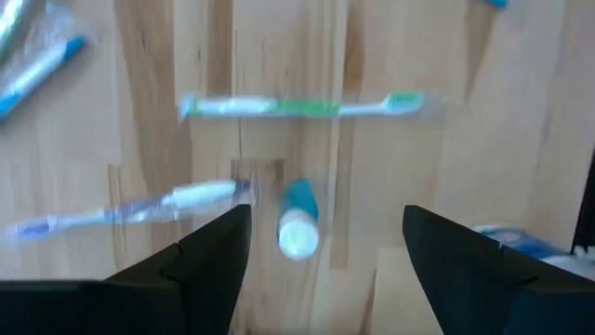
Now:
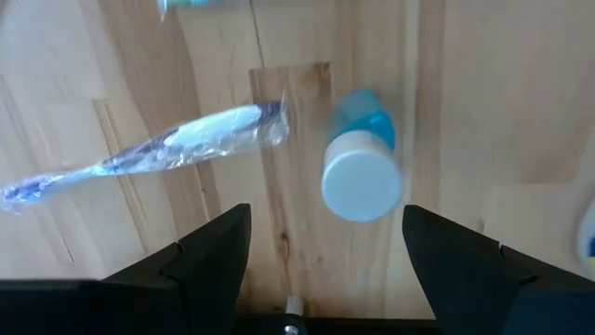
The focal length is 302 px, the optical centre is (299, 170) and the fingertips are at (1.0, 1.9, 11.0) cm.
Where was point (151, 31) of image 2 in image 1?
[167, 127]
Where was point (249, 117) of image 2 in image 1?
[227, 190]
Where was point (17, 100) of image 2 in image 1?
[43, 156]
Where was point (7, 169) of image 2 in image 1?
[13, 210]
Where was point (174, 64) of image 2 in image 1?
[179, 149]
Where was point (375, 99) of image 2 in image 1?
[310, 185]
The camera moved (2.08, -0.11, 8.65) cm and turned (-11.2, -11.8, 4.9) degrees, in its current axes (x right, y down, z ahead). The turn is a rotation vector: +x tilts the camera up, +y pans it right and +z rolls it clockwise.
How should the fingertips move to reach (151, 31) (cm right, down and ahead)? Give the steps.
Match in image 1: (167, 127)
Lens distortion: small
Without the rotation = (167, 127) rotated by (11.2, 11.8, -4.9) degrees = (226, 78)
Disparity in x = 226 - 151 = 75 px
Pixels from centre = 226 - 299 = -73 px
Depth = (focal length * move right - pixels from centre * move ahead) / disparity = (302 * 2.08 - (-73) * 8.65) / 75 = (628.16 - (-631.45)) / 75 = 1259.61 / 75 = 16.8 cm
Right of the camera ≈ -8.4 cm
Down from the camera ≈ -7.8 cm
Offset = (right, down, depth) - fingertips = (-8.4, -7.8, 16.8) - (1.0, 1.9, 11.0) = (-9.4, -9.7, 5.8) cm
Between the fingers? no
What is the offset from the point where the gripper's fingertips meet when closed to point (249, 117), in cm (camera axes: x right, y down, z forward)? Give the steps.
Match in image 1: (227, 190)
Lens distortion: small
Without the rotation = (227, 190) rotated by (11.2, 11.8, -4.9) degrees = (290, 134)
Disparity in x = 290 - 249 = 41 px
Pixels from centre = 290 - 299 = -9 px
Depth = (focal length * move right - pixels from centre * move ahead) / disparity = (302 * 2.08 - (-9) * 8.65) / 41 = (628.16 - (-77.85)) / 41 = 706.01 / 41 = 17.2 cm
Right of the camera = (x - centre x) * depth / focal length = (249 - 299) * 17.2 / 302 = -2.8 cm
Down from the camera = (y - centre y) * depth / focal length = (117 - 170) * 17.2 / 302 = -3.0 cm
Offset = (right, down, depth) - fingertips = (-2.8, -3.0, 17.2) - (1.0, 1.9, 11.0) = (-3.8, -4.9, 6.2) cm
Between the fingers? no
